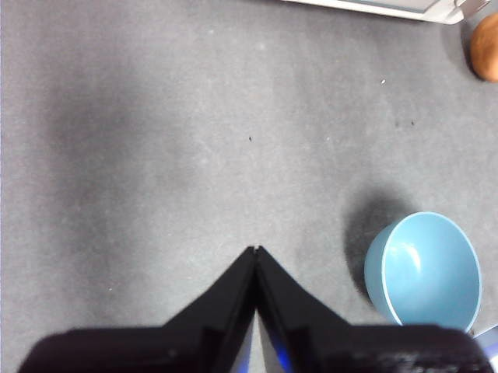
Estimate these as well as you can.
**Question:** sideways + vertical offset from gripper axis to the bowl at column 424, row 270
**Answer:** right 176mm; down 141mm

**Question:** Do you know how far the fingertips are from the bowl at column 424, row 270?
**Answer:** roughly 309mm

